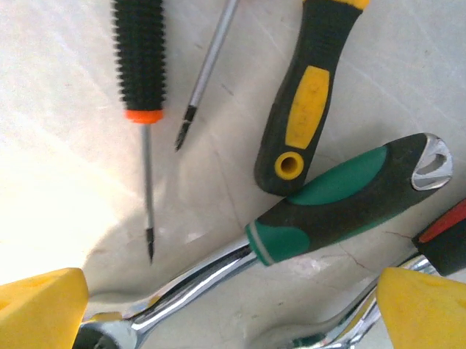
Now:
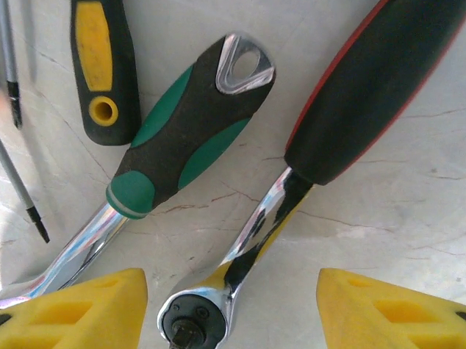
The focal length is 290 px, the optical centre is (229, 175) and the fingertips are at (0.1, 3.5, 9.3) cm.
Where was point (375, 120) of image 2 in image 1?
out of view
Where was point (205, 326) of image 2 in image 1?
out of view
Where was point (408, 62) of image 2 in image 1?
out of view
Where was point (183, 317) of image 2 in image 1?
out of view
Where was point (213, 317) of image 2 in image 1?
out of view
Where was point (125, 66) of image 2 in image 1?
[319, 130]
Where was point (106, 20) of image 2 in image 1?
[328, 89]
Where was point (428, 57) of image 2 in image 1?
out of view
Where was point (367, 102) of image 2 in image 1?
out of view
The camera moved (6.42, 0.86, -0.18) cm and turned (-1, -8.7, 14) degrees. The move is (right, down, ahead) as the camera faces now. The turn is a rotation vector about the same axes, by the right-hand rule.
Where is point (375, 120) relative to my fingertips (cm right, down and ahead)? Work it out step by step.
Match in image 1: out of view, so can't triangulate
Estimated depth: about 8.0 cm
Right of the camera = (x - centre x) * depth / focal length = (375 - 229) * 8.0 / 290 = 4.0 cm
Down from the camera = (y - centre y) * depth / focal length = (120 - 175) * 8.0 / 290 = -1.5 cm
Offset = (right, down, depth) - fingertips = (4.0, -1.5, 8.0) - (0.1, 3.5, 9.3) = (3.9, -5.0, -1.3) cm
Is that point where the fingertips would close? no
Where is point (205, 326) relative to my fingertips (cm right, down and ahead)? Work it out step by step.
Match in image 1: out of view, so can't triangulate
Estimated depth: about 10.3 cm
Right of the camera = (x - centre x) * depth / focal length = (205 - 229) * 10.3 / 290 = -0.9 cm
Down from the camera = (y - centre y) * depth / focal length = (326 - 175) * 10.3 / 290 = 5.4 cm
Offset = (right, down, depth) - fingertips = (-0.9, 5.4, 10.3) - (0.1, 3.5, 9.3) = (-1.0, 1.9, 1.0) cm
Is that point where the fingertips would close? no
